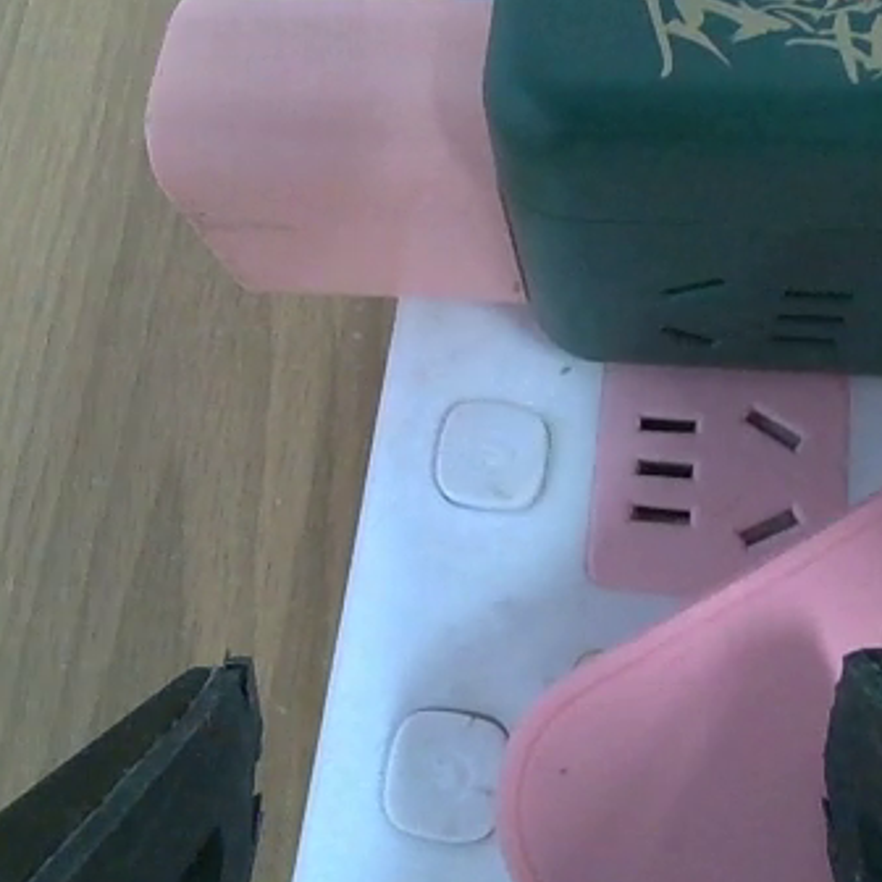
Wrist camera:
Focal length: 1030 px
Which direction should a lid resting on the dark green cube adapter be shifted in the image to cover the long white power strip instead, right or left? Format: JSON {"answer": "left"}
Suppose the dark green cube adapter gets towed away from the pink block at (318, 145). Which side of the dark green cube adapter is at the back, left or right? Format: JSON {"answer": "left"}
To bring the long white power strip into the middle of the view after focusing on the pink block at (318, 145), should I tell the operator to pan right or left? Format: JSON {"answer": "right"}
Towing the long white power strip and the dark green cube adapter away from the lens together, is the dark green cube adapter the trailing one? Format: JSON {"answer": "yes"}
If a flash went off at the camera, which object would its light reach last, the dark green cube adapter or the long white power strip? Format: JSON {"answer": "the long white power strip"}
